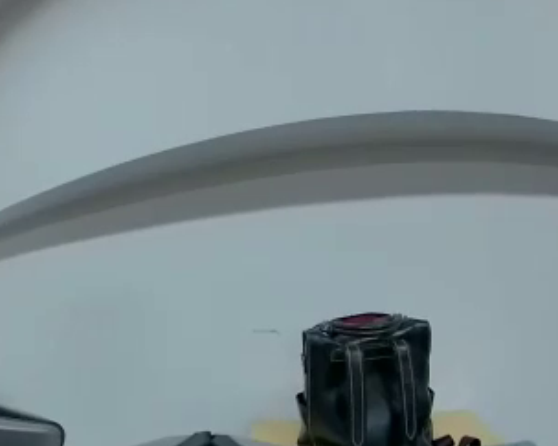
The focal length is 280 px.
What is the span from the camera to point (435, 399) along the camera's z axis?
2.019ft

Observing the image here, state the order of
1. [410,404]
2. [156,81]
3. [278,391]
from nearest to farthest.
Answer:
[410,404] < [278,391] < [156,81]

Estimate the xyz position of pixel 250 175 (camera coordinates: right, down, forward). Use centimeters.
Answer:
(-7.7, -13.5, 79.8)

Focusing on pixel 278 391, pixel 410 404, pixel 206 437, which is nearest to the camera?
pixel 206 437

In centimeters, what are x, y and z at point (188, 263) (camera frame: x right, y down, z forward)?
(-25.8, 11.0, 76.0)

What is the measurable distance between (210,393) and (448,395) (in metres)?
0.665

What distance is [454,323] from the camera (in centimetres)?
65.9

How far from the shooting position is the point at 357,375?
415 millimetres

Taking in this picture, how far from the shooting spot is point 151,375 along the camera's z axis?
68.9 centimetres

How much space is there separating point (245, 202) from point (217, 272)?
0.684 feet

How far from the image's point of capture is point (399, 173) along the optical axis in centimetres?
75.9

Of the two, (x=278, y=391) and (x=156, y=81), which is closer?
(x=278, y=391)

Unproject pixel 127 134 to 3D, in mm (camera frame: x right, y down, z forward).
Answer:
(-398, -263, 703)

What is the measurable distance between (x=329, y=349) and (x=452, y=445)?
1.054 ft

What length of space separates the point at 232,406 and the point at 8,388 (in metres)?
1.111

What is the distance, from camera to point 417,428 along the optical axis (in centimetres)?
40.8

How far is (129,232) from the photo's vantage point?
0.801 meters

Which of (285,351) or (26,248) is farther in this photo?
(26,248)

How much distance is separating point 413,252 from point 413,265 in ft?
0.106

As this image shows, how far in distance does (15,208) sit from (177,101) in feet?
2.329

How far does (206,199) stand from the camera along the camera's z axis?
79.6cm

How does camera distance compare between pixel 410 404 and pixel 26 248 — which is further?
pixel 26 248

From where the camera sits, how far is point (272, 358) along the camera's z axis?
67.8cm
